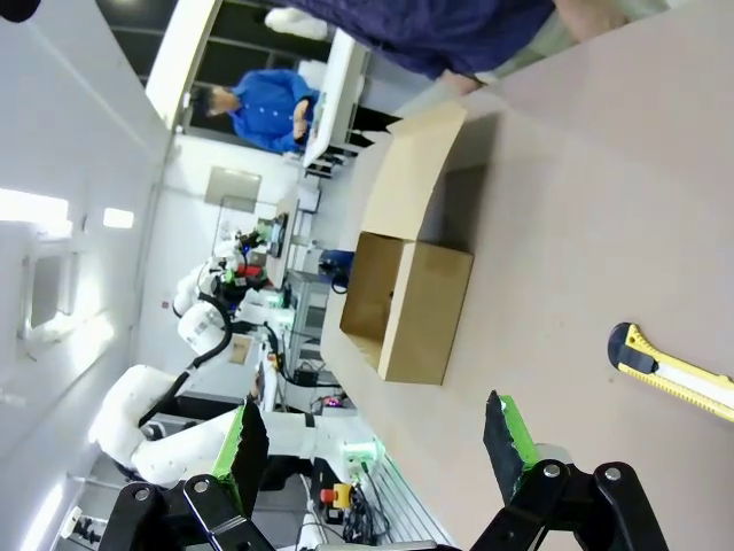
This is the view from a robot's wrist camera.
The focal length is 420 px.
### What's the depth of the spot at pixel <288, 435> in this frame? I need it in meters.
0.950

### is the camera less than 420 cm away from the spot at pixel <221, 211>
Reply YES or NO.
NO.

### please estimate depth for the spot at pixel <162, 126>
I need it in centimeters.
483.3

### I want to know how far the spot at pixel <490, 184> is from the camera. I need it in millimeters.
518

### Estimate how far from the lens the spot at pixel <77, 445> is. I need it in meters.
3.022

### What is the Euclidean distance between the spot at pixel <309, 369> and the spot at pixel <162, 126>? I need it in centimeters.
422.9

